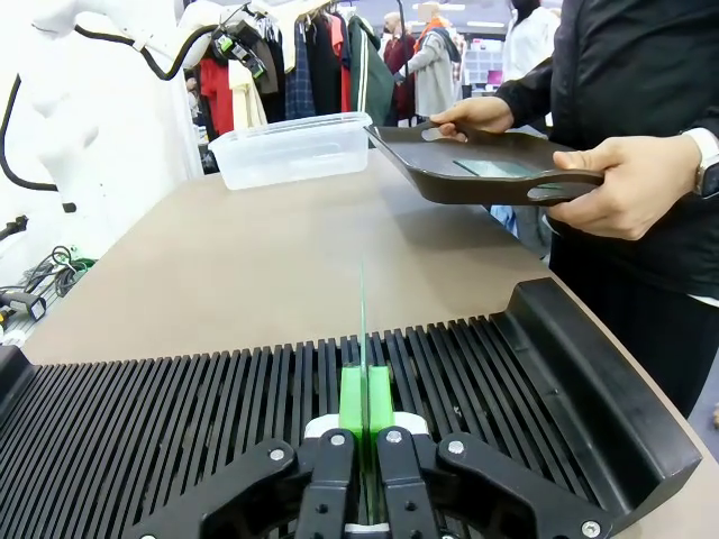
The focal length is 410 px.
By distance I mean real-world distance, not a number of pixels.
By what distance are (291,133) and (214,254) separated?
336 millimetres

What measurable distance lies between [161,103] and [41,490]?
199.2 cm

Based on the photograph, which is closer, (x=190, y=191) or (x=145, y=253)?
(x=145, y=253)

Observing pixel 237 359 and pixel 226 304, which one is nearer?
pixel 237 359

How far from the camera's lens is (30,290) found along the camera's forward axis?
2.442ft

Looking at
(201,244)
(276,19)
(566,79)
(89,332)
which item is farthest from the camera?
(276,19)

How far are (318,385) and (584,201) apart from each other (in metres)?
0.241

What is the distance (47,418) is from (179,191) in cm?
71.5

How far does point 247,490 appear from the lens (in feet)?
0.275

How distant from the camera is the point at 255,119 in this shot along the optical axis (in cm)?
184.0

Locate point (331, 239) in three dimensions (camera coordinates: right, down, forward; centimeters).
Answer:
(-3.4, -4.6, 48.1)

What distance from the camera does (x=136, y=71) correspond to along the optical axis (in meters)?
1.550

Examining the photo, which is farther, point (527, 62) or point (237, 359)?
point (527, 62)

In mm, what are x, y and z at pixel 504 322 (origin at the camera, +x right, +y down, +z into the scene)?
(103, 31, 275)

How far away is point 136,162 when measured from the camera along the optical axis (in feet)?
5.677

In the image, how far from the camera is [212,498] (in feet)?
0.259

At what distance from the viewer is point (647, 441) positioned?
0.459 ft

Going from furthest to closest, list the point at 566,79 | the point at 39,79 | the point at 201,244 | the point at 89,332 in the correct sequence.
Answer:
the point at 39,79 → the point at 201,244 → the point at 566,79 → the point at 89,332

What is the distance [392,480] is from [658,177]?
29.9cm

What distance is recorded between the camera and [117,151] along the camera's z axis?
1677mm

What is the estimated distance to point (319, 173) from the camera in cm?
77.8

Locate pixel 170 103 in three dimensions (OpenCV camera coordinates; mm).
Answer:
(-992, -912, 1824)

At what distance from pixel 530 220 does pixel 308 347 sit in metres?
1.723
